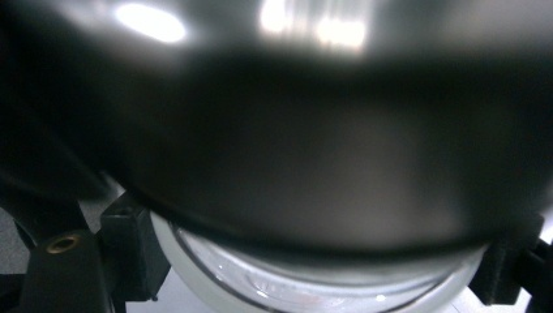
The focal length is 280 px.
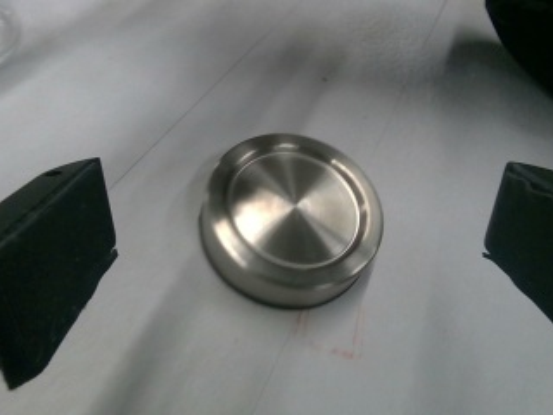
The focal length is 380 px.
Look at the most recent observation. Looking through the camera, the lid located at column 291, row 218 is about 14.5 centimetres away.
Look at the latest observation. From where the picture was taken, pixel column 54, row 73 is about 18.4 centimetres away.
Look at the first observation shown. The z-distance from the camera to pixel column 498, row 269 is 6.9 centimetres.
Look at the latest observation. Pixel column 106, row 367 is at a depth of 12.1 centimetres.
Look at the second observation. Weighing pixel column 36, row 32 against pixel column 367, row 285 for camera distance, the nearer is pixel column 367, row 285.
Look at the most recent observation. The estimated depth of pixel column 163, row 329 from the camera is 13.1 centimetres.
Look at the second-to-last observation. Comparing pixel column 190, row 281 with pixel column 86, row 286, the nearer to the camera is pixel column 86, row 286.
